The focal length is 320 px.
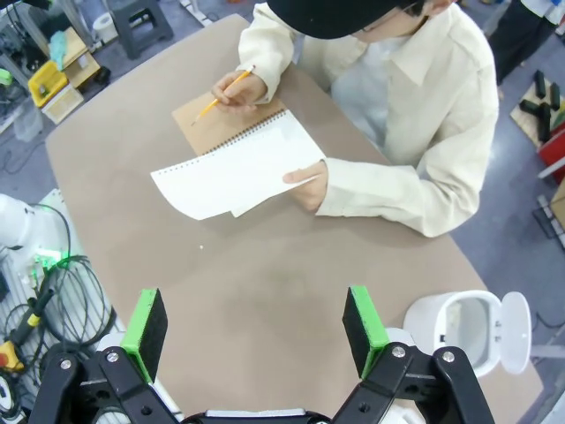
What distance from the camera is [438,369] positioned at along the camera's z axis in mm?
81

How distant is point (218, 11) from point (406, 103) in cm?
187.1

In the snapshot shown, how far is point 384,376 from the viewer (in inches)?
3.13

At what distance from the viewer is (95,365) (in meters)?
0.084

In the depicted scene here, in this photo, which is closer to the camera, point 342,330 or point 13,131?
point 342,330

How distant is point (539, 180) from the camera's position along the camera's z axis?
5.106 feet

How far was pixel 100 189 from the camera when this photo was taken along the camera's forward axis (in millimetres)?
588

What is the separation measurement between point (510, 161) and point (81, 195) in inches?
82.68

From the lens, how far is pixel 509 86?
1.752m

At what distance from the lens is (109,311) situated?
0.651m

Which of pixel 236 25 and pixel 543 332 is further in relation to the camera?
pixel 543 332

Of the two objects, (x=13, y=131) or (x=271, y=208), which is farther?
(x=13, y=131)

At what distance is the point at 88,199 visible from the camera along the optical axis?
0.582 m

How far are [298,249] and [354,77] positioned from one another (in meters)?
0.363

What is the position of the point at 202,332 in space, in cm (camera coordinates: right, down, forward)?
(-14.1, 19.6, 51.9)

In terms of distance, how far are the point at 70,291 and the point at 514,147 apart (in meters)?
2.299

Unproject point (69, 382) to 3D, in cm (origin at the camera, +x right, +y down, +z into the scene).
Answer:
(-6.3, 4.8, 7.0)
